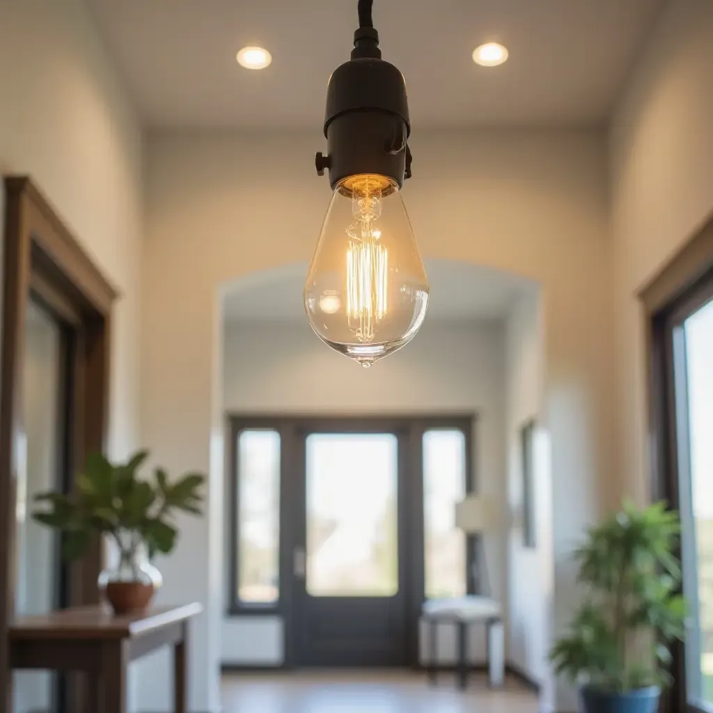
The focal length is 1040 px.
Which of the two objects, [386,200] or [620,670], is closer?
[386,200]

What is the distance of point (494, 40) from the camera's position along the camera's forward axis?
468 cm

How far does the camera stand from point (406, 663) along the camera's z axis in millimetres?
8766

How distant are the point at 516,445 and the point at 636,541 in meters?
3.68

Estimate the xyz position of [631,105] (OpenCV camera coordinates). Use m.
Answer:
(1.34, -1.22, 5.09)

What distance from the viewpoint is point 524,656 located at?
789 cm

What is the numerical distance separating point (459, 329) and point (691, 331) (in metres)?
4.45

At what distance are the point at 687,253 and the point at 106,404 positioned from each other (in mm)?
2638

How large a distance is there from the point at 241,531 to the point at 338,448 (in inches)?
42.9

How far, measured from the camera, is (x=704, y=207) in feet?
12.8

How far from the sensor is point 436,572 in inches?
351

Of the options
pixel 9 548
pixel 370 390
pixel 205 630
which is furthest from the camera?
pixel 370 390

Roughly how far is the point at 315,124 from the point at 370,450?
13.3 ft

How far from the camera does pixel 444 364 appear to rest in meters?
8.99

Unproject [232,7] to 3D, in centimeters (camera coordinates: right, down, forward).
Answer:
(-52, -147, 440)

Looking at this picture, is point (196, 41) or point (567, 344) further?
point (567, 344)

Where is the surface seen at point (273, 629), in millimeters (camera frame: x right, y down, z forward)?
(-693, 2271, 8703)

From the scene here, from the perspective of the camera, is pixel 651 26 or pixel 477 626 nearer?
pixel 651 26

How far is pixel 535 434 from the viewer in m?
7.14

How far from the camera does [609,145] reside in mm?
5613

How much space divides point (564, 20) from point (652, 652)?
2.78m

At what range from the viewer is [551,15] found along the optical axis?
14.6 feet

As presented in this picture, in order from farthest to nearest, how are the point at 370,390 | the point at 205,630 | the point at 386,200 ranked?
the point at 370,390
the point at 205,630
the point at 386,200
